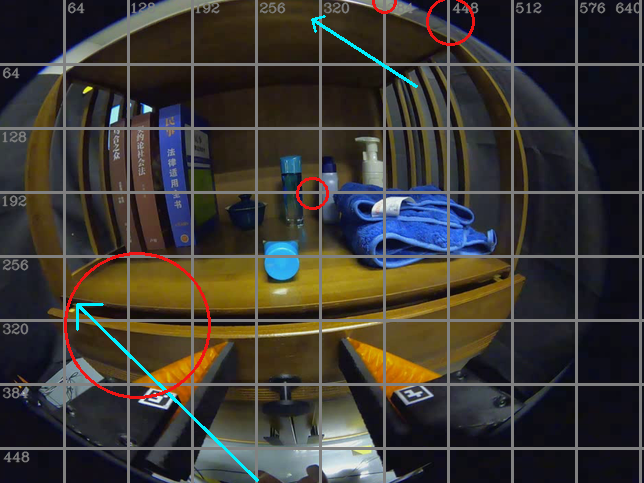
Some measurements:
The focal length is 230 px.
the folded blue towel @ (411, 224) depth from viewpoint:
241 millimetres
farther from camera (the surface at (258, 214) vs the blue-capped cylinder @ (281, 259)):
The surface at (258, 214)
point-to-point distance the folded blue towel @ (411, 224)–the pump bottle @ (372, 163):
255 millimetres
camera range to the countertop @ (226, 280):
211 millimetres
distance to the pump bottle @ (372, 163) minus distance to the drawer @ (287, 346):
311 millimetres
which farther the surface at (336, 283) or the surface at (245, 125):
The surface at (245, 125)
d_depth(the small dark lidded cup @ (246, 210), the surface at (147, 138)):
144 millimetres
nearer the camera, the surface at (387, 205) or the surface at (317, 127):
The surface at (387, 205)
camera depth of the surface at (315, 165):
508 millimetres
